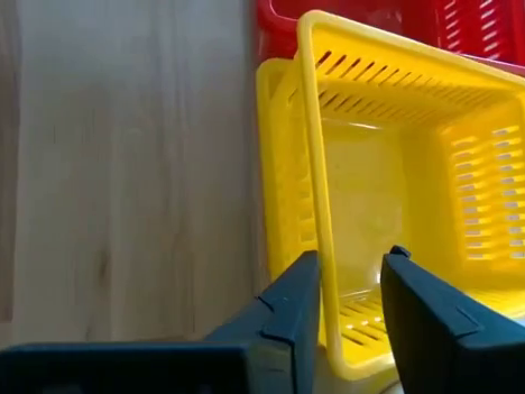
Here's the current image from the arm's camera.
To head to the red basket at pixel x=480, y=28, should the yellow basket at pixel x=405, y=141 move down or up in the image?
up
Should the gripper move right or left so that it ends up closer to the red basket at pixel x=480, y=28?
right
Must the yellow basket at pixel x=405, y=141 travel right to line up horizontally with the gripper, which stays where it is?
no
